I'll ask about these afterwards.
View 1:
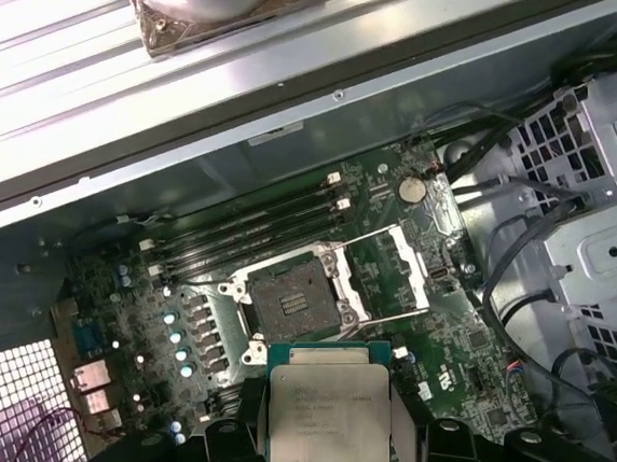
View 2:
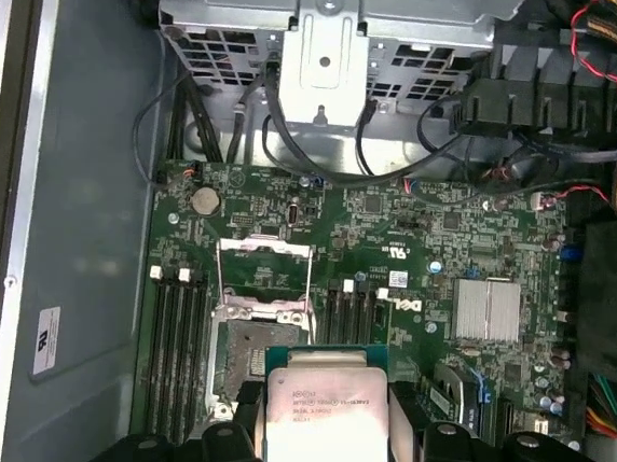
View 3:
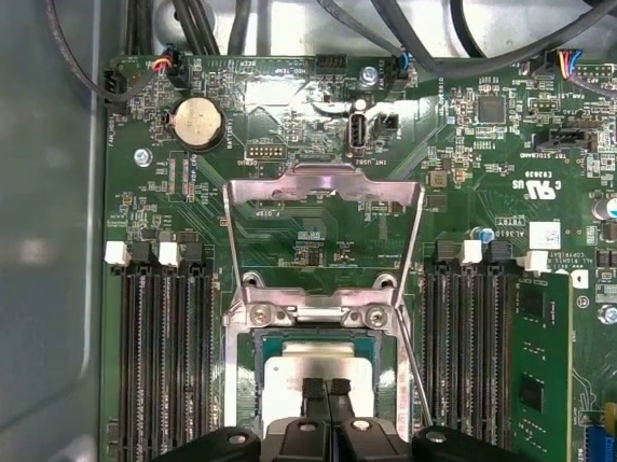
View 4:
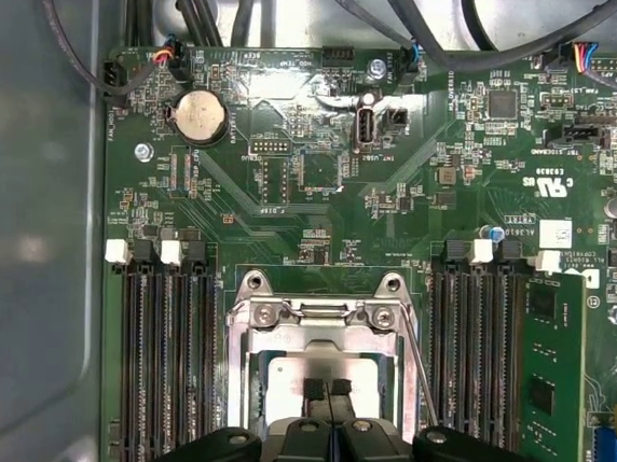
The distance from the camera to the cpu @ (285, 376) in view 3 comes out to 0.160 m.
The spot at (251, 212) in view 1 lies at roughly 0.328 m from the camera.
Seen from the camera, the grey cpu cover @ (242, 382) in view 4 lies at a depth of 0.170 m.
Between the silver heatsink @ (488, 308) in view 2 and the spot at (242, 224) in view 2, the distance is 0.186 m.
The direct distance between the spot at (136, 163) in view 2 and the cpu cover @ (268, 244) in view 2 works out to 0.105 m.
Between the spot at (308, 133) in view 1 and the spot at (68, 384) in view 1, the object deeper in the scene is the spot at (68, 384) in view 1.
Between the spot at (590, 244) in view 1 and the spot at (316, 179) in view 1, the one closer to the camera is the spot at (590, 244) in view 1.
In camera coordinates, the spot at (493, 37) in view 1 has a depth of 0.184 m.
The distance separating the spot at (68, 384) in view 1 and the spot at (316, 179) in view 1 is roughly 0.228 m.
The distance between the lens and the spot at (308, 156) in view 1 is 0.296 m.
